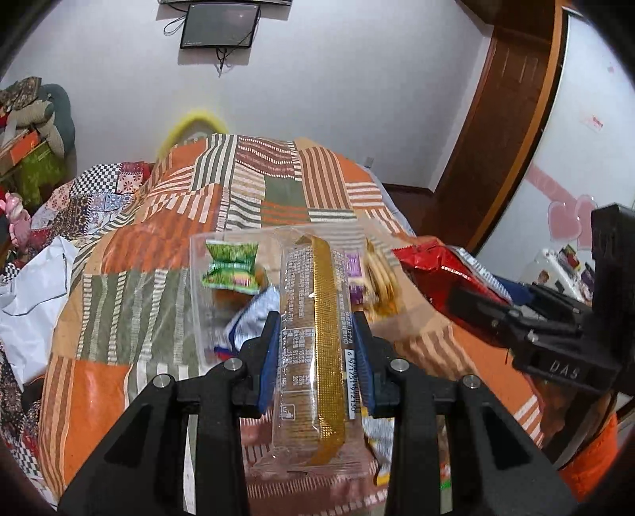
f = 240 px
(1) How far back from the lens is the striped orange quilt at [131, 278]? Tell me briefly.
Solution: Around 247 mm.
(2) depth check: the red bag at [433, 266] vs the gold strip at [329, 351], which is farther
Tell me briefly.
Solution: It's the red bag.
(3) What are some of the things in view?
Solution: Snack packets, clear bin, patchwork bedding, stuffed toys, door, gripper
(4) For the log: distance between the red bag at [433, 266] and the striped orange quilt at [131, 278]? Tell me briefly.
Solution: My estimate is 333 mm.
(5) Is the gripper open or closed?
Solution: Partly closed, around a clear package
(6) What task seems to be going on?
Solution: Moving a packaged snack into or out of a clear bin
